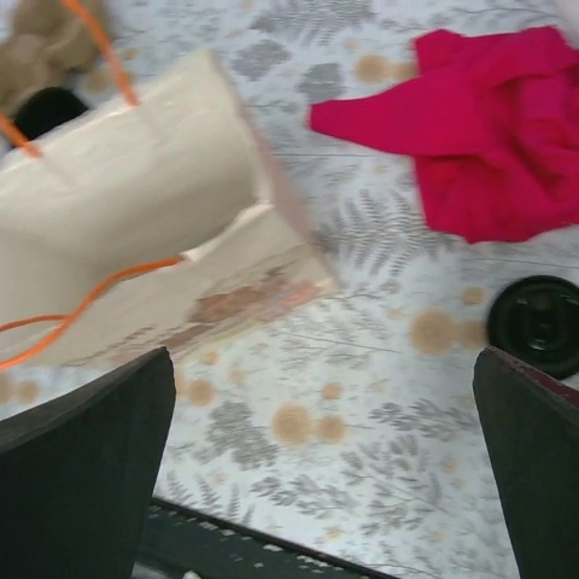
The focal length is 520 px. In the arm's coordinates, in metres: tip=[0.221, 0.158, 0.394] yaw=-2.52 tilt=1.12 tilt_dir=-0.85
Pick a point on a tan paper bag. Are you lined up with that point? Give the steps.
Tan paper bag: pixel (152, 183)
Spot straight below the gripper: (404, 402)
Gap right in the picture: about -0.184 m
Gap up in the picture: about 0.169 m
Picture right, in the arm's axes = (cos(yaw), sin(yaw)) = (cos(-2.52), sin(-2.52)) = (-0.813, -0.582)
Picture up, in the arm's axes = (-sin(yaw), cos(yaw)) = (0.582, -0.813)
Move = gap right * picture right + gap up * picture up = -0.184 * (-0.813, -0.582) + 0.169 * (0.582, -0.813) = (0.248, -0.030) m
Goal = tip + move = (0.221, 0.158) + (0.248, -0.030) = (0.469, 0.128) m
Length of the move = sqrt(0.248^2 + (-0.030)^2) = 0.250 m
Lined up (within 0.02 m)? 0.250 >= 0.02, so no
